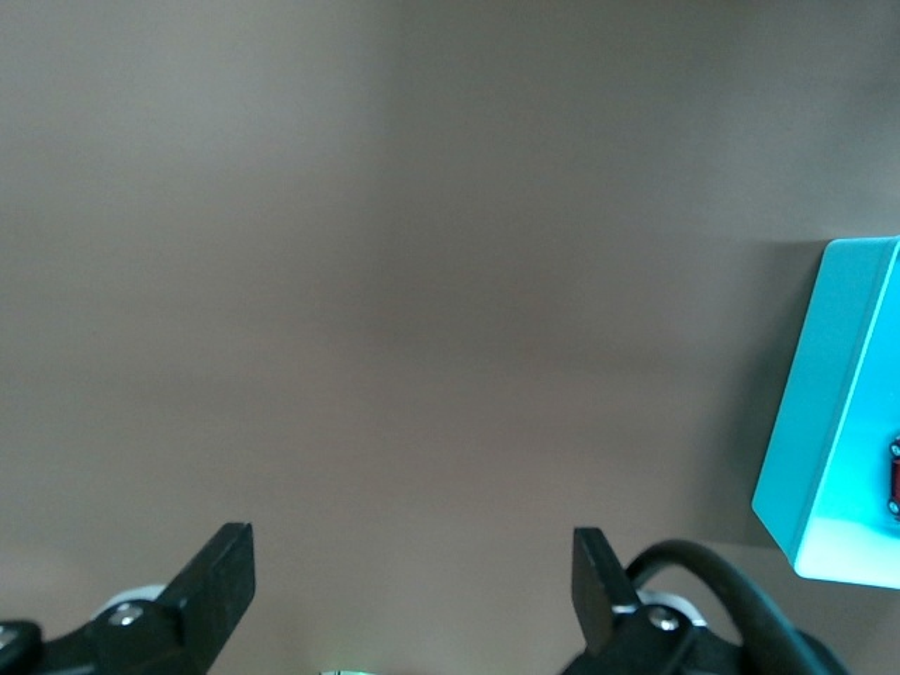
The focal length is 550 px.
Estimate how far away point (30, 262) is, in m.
0.547
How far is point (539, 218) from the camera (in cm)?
52.7
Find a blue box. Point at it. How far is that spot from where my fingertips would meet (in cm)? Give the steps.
Where the fingertips would meet: at (417, 537), depth ≈ 16.4 cm
Blue box: at (810, 506), depth ≈ 46.4 cm
Forward = object depth - fingertip depth = 46.4 - 16.4 = 30.0 cm
Right of the fingertips ≈ 31.8 cm
Down from the fingertips ≈ 8.4 cm
Straight-line distance = √(forward² + right² + down²) = √(30.0² + 31.8² + 8.4²) = 44.5 cm
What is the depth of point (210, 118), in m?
0.511
